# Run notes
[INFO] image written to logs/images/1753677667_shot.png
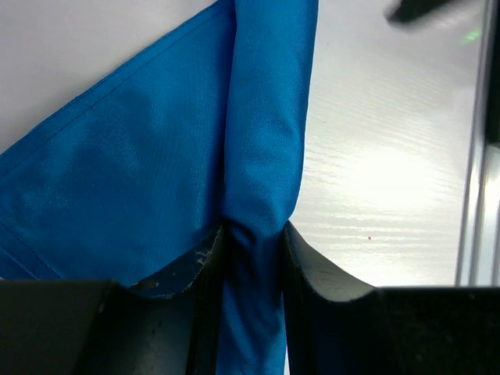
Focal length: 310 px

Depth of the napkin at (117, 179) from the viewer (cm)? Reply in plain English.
The napkin at (117, 179) has a depth from the camera of 13.3 centimetres.
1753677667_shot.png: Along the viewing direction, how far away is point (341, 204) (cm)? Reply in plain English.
The distance between the camera and point (341, 204) comes out to 18.3 centimetres.
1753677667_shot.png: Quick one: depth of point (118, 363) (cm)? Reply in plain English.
The camera is separated from point (118, 363) by 3.7 centimetres.
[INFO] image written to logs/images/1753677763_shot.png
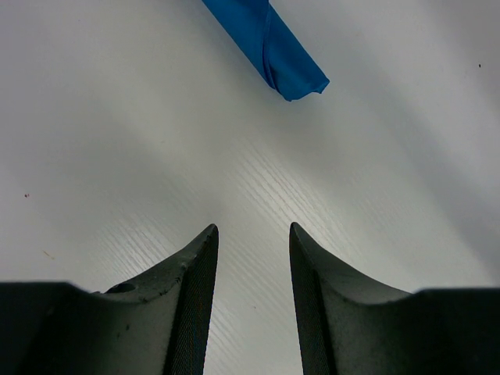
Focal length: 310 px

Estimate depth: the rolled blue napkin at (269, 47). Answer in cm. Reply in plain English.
The rolled blue napkin at (269, 47) has a depth from the camera of 21.2 centimetres.
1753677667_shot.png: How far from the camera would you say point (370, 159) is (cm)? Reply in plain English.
From where the picture was taken, point (370, 159) is about 19.2 centimetres away.
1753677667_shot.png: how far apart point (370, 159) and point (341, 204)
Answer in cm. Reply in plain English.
Point (370, 159) and point (341, 204) are 3.5 centimetres apart.
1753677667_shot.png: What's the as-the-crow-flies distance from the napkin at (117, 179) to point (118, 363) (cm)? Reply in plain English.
In the real scene, the napkin at (117, 179) and point (118, 363) are separated by 10.8 centimetres, point to point.
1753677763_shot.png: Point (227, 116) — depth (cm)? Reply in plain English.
The camera is separated from point (227, 116) by 24.6 centimetres.
